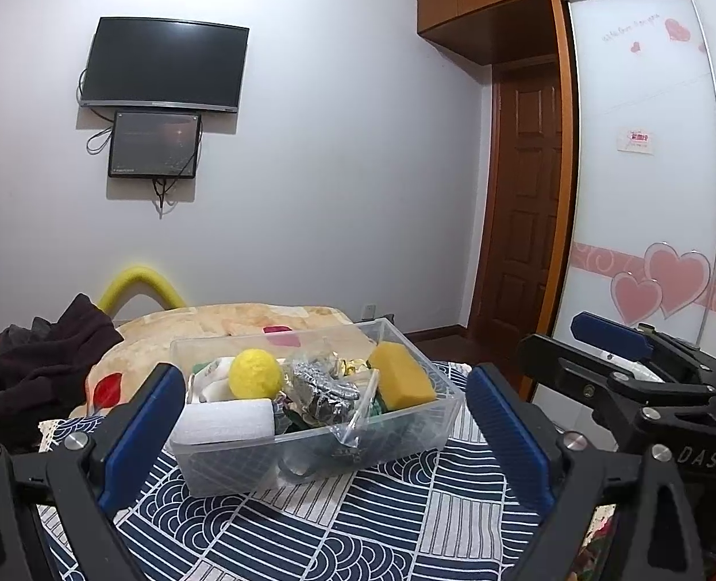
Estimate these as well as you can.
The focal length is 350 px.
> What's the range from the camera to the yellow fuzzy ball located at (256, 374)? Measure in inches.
10.8 in
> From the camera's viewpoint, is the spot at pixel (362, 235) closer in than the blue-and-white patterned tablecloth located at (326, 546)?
no
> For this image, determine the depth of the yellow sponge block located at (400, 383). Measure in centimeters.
30.4 cm
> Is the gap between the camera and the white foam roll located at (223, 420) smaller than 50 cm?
yes
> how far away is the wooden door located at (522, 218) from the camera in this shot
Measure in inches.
82.1 in
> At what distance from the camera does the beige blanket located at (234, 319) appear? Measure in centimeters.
90.0 cm
